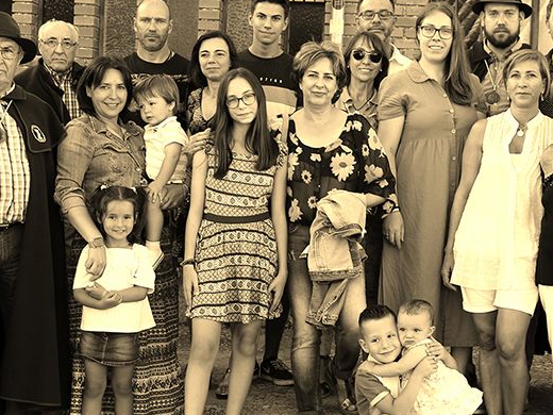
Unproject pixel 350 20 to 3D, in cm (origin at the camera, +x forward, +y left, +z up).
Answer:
(894, -55, 139)

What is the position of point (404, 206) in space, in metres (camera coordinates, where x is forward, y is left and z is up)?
(5.83, -0.62, 0.00)

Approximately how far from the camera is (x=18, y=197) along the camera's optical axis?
578 cm

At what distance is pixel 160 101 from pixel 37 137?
594mm

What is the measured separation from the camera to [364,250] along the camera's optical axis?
225 inches

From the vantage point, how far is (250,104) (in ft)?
18.2

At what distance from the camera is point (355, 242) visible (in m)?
5.61

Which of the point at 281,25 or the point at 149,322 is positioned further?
the point at 281,25

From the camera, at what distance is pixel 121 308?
18.5 feet

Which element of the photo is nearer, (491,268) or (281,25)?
(491,268)

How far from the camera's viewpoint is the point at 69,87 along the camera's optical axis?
21.3 ft

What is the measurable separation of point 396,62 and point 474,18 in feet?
10.2

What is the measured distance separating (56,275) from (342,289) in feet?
4.47

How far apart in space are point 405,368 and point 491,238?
739 mm

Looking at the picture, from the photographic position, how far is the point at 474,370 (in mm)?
6360

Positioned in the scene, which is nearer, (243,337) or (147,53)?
(243,337)

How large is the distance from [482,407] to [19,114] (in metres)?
2.69

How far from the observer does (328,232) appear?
5.53m

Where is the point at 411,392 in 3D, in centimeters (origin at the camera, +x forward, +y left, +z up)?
(525, -59, -80)

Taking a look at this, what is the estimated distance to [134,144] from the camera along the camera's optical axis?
232 inches

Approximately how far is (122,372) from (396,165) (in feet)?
5.31
